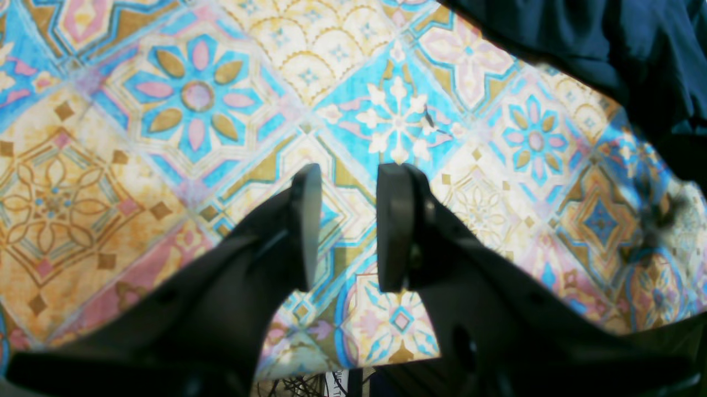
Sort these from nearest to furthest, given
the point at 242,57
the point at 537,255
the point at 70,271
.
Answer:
the point at 70,271 < the point at 242,57 < the point at 537,255

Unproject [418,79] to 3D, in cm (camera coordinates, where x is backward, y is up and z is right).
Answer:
(-21.6, 8.8, 4.3)

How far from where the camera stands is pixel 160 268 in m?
0.15

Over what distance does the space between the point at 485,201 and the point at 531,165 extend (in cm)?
5.5

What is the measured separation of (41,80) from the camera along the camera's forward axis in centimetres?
15.0

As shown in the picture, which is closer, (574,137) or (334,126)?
(334,126)

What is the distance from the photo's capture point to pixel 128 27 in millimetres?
165

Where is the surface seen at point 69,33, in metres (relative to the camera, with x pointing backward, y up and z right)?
(-0.156, 0.090, -0.154)

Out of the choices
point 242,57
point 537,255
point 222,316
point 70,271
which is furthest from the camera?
point 537,255

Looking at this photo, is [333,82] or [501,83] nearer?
[333,82]

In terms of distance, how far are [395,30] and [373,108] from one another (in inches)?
2.51

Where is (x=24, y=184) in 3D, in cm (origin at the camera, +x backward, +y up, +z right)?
(-14.2, 0.8, -16.2)

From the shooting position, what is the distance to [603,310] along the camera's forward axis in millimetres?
238

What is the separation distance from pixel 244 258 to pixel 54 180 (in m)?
0.14

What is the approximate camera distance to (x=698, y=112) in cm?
25.9

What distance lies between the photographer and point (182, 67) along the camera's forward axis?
0.17 m

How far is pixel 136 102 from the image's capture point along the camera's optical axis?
16.1cm

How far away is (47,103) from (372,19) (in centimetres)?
19.5

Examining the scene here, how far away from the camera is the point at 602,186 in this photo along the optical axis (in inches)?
10.08

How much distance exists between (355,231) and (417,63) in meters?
0.13

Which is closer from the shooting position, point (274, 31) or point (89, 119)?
point (89, 119)

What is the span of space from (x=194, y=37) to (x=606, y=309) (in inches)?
13.89

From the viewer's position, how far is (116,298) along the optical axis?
5.78 inches
